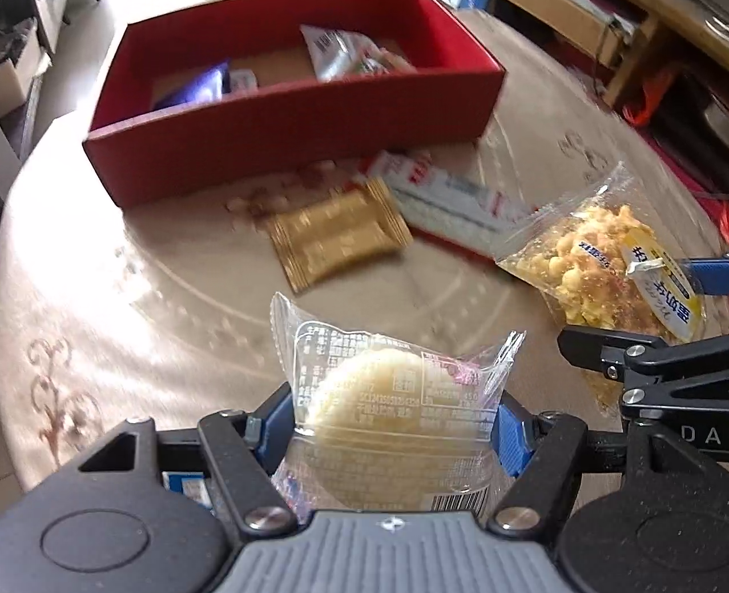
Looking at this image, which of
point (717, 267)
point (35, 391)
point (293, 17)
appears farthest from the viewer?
point (293, 17)

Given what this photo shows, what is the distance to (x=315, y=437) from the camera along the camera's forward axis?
11.8 centimetres

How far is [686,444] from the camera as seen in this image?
7.0cm

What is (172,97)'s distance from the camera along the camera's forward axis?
0.29 metres

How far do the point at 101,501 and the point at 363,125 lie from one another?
0.26 m

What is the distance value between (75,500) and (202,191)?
24.5cm

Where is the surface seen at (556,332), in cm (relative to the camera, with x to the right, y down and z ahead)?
(11.5, 2.2, 23.7)

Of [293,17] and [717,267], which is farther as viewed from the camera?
[293,17]

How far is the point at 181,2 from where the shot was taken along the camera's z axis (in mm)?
1011

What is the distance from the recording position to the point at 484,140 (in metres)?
0.31

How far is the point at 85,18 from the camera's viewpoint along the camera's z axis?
989 millimetres

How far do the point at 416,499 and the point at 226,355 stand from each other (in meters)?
0.14

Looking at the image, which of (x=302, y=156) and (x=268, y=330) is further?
(x=302, y=156)

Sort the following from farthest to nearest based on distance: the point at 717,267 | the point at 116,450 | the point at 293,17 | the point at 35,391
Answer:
1. the point at 293,17
2. the point at 35,391
3. the point at 717,267
4. the point at 116,450

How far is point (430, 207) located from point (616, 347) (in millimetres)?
156

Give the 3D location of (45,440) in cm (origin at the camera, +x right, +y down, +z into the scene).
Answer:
(-18.5, 8.2, 18.2)

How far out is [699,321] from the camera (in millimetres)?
150

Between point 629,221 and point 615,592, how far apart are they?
172 millimetres

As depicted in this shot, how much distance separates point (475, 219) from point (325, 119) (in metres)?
0.11

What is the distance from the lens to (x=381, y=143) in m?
0.28

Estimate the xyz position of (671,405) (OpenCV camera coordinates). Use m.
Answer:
(0.079, 0.029, 0.087)

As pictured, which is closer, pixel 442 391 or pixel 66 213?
pixel 442 391

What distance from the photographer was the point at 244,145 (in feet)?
0.81
